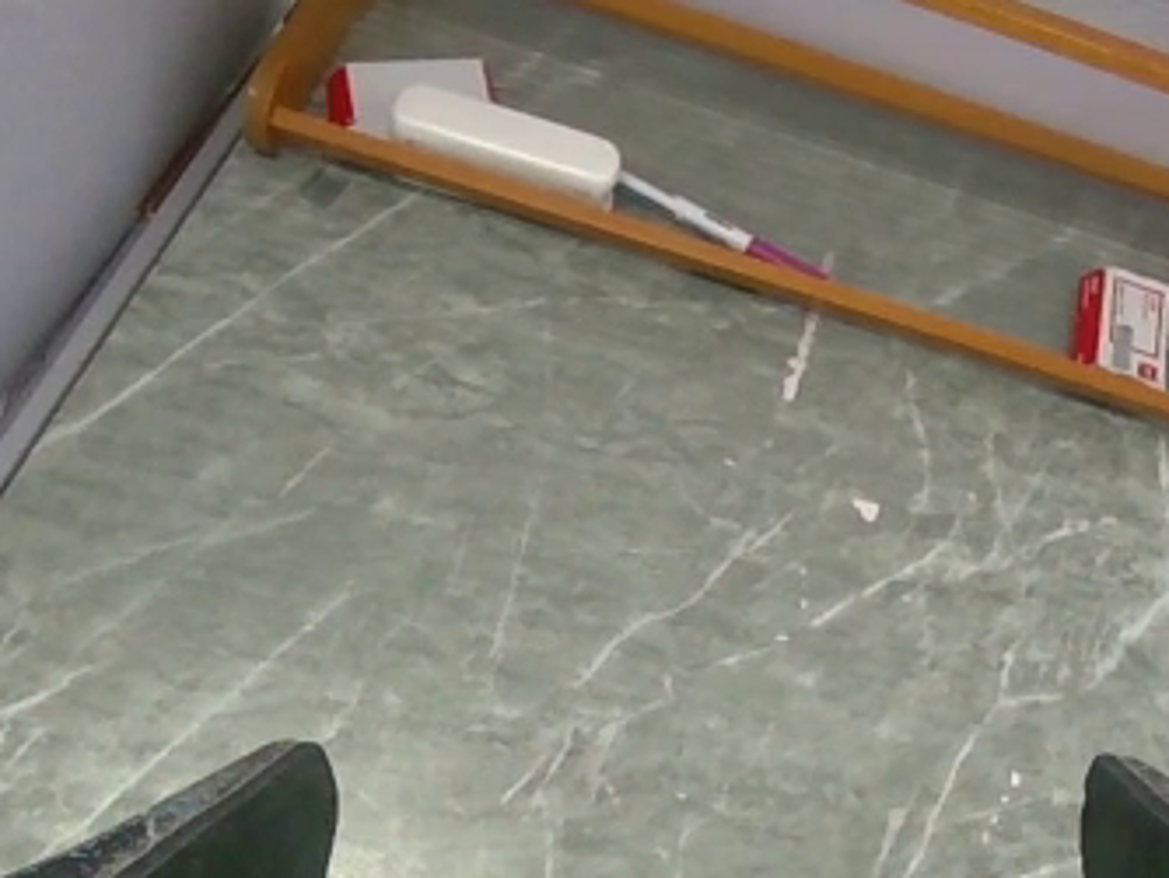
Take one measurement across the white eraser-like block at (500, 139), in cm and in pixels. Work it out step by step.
True span ~ 10.3 cm
Endpoints: (397, 105), (617, 178)
Apparent span = sqrt((617 - 397)**2 + (178 - 105)**2) = 232 px
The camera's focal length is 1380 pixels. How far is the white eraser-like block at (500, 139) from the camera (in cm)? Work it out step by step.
Distance from the camera = focal length * true span / apparent span = 1380 * 10.3 / 232 = 61.3 cm
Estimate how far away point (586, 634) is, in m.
0.535
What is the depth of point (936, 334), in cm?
64.3
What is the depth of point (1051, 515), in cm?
62.7
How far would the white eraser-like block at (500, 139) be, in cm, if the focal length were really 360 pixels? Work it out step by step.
Distance from the camera = focal length * true span / apparent span = 360 * 10.3 / 232 = 16.0 cm
